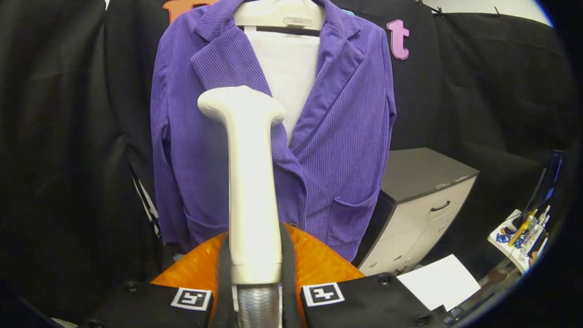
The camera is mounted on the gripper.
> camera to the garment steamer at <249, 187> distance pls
12.8 centimetres
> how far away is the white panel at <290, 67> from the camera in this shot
32.4 centimetres
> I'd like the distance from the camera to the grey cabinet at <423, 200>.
54.9 centimetres
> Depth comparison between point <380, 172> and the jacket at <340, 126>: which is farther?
Point <380, 172>
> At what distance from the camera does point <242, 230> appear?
11.5 centimetres
